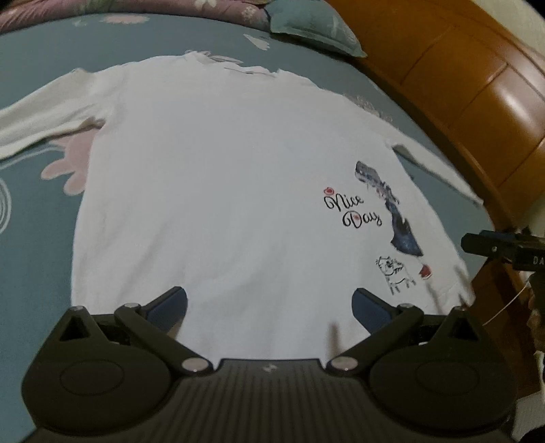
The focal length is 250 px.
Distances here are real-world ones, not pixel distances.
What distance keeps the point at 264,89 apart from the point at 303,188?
20.4cm

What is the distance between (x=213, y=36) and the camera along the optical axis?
0.450 meters

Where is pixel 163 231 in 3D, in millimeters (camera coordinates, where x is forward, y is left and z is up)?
(155, 70, -2)

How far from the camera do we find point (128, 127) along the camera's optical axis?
0.632 ft

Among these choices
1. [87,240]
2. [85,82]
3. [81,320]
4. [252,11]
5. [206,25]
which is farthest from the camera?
[252,11]

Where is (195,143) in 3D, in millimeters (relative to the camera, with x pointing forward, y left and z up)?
(214, 68, 77)

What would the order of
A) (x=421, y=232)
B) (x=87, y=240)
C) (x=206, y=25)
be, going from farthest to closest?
(x=206, y=25) → (x=421, y=232) → (x=87, y=240)

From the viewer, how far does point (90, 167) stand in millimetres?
154

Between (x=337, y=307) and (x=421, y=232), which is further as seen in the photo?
(x=421, y=232)

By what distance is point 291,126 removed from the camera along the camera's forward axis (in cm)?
30.0

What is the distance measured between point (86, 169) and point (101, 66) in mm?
227

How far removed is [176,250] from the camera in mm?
152

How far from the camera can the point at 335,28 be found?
676 mm

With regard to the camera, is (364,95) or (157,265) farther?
(364,95)

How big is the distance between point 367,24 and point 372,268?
3.512ft

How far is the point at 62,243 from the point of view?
0.120 metres

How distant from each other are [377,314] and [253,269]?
0.291 ft

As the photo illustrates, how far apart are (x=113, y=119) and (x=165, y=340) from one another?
217mm

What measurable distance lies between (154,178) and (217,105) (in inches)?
5.52

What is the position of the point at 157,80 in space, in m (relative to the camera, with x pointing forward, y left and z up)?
(0.256, 0.141, 0.187)

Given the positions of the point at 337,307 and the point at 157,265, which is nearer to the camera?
the point at 157,265

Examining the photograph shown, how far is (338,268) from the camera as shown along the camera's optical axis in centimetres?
19.8

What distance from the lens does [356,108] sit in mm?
451
